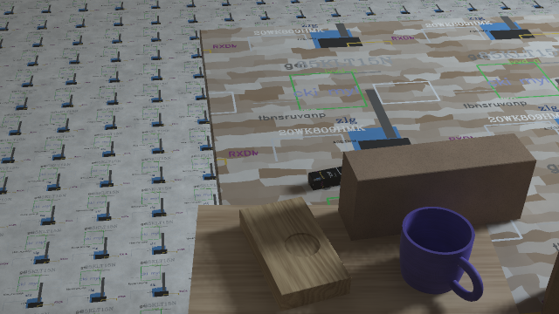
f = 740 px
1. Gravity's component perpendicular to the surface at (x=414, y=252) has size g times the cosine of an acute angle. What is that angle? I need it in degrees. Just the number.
89
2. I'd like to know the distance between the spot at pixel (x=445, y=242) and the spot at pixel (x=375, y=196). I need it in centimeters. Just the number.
9
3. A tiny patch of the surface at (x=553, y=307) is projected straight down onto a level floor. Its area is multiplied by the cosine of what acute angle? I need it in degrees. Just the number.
90
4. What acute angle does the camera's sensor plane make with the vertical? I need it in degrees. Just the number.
36
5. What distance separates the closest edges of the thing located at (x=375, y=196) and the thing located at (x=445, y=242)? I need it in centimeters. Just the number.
3
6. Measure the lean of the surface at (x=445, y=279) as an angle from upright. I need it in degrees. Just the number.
6
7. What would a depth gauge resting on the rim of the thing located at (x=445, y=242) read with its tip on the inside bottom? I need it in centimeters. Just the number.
6
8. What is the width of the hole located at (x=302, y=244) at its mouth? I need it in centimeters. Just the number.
4
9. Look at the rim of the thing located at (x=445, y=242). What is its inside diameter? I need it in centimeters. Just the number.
7
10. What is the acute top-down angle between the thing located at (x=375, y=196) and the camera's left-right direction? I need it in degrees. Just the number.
12
